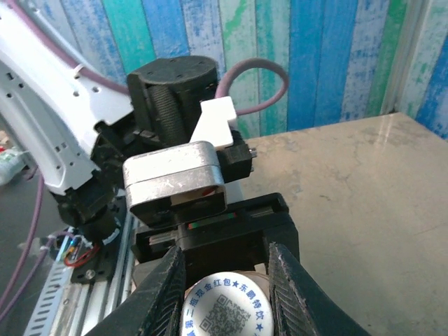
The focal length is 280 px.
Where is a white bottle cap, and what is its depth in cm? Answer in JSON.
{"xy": [226, 304], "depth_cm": 8.1}
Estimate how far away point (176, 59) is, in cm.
21.5
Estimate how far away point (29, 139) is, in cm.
36.0
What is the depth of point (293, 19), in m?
0.634
